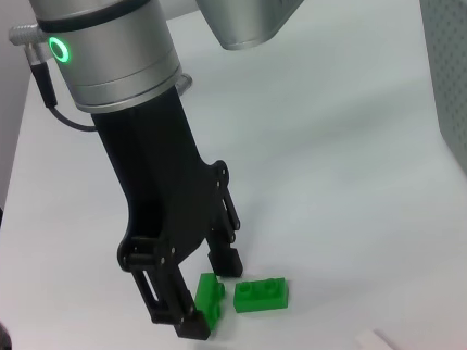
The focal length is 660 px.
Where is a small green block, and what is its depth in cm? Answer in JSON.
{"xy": [255, 296], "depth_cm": 39.0}
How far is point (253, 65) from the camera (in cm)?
63.7
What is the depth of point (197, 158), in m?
0.36
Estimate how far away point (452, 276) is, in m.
0.38
